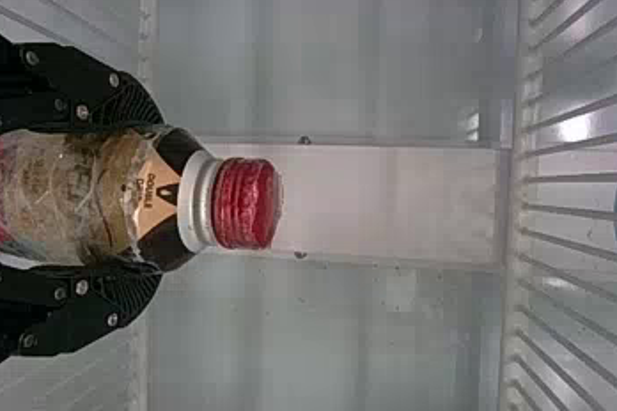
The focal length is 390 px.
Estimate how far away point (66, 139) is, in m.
0.157
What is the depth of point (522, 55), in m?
0.256
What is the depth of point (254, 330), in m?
0.325
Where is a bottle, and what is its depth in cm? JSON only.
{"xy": [80, 199], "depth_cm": 14.9}
